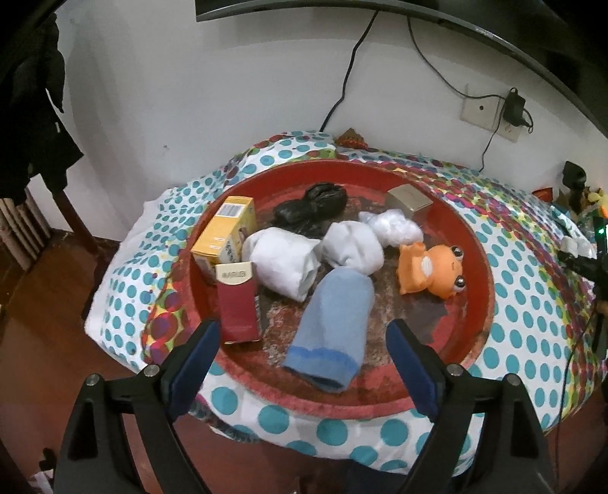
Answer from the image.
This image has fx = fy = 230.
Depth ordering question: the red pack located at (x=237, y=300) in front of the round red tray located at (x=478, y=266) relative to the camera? yes
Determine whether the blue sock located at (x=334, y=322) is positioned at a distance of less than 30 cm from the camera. yes
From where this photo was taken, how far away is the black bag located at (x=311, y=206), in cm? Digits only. 27
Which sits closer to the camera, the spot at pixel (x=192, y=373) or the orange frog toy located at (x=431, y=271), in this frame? spot at pixel (x=192, y=373)
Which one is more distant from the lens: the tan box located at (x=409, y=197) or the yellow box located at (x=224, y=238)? tan box
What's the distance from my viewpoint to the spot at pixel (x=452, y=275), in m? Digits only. 0.19
